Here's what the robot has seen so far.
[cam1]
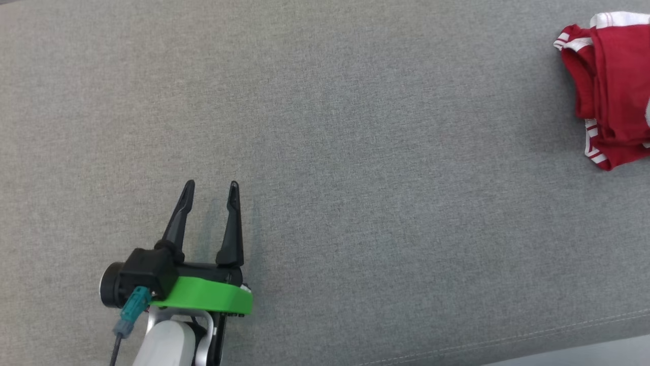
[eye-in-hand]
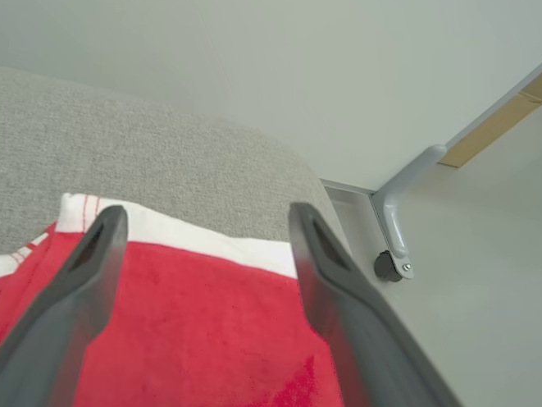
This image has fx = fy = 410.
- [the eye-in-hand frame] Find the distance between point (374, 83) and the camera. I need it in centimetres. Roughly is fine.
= 71
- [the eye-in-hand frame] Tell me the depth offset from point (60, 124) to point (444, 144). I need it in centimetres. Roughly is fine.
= 62
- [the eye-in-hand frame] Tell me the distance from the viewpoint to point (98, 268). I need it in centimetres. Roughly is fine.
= 8
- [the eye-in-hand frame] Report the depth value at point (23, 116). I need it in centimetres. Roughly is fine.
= 25
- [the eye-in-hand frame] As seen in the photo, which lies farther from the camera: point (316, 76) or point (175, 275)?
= point (316, 76)
